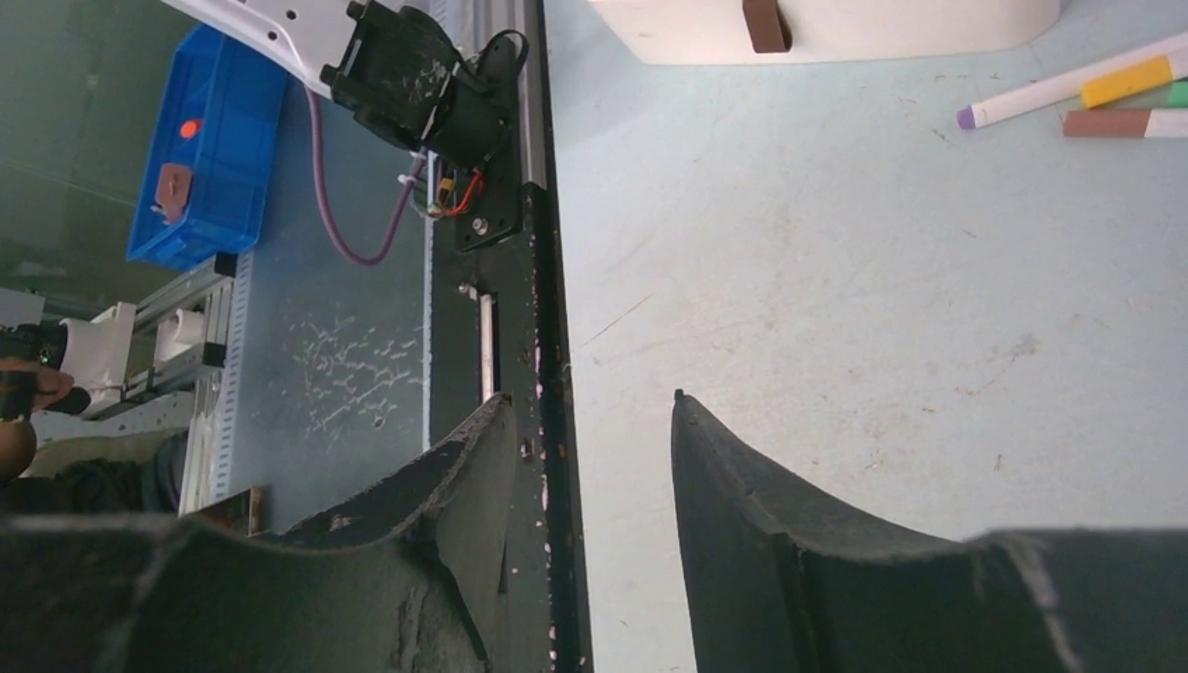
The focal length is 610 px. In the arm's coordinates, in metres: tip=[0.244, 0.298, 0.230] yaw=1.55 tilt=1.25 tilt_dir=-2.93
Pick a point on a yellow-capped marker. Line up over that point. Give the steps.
Yellow-capped marker: at (1156, 69)
Where the gripper would land: (823, 464)
Error right in the picture ~ 0.167 m
Error up in the picture ~ 0.166 m
Picture right, in the arm's axes = (cos(yaw), sin(yaw)) = (cos(1.55), sin(1.55)) = (0.021, 1.000)
Picture up, in the arm's axes = (-sin(yaw), cos(yaw)) = (-1.000, 0.021)
Move = error right * picture right + error up * picture up = 0.167 * (0.021, 1.000) + 0.166 * (-1.000, 0.021) = (-0.162, 0.170) m
Goal = tip + move = (0.244, 0.298) + (-0.162, 0.170) = (0.082, 0.468) m
Length of the move = sqrt((-0.162)**2 + 0.170**2) = 0.235 m
Already lined up (within 0.02 m)? 0.235 >= 0.02, so no
